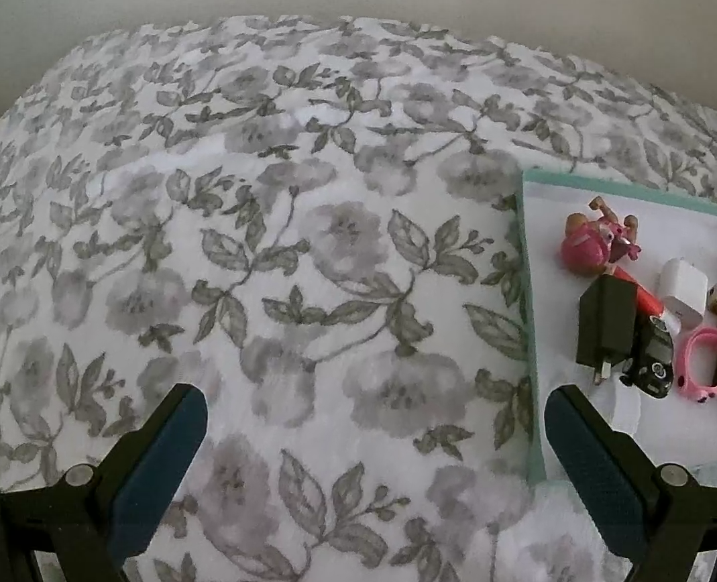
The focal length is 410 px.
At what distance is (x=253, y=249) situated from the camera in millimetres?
307

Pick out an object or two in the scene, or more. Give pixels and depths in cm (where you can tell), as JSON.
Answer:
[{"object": "bare bedspread", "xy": [241, 247], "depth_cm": 30.8}, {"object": "tray", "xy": [536, 279]}]

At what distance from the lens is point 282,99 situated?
15.76 inches

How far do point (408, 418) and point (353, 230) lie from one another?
0.145 metres

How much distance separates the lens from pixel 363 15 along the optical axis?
1.705ft

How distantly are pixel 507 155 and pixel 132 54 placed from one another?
0.579m

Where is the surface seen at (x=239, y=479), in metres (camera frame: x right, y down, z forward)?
(-0.073, 0.115, 0.226)

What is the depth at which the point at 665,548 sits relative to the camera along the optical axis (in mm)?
45

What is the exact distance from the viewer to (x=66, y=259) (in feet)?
1.028

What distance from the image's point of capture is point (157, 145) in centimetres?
37.9

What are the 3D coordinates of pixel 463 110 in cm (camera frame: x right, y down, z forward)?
(10.3, -17.8, 37.2)

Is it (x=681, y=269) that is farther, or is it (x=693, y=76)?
(x=693, y=76)

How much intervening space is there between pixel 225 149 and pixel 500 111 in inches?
10.75

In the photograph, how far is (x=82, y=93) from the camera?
1.518 ft

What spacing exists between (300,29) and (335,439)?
515 millimetres

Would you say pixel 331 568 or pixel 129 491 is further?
pixel 331 568

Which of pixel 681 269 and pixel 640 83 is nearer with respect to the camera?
pixel 681 269

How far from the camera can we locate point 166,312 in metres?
0.284
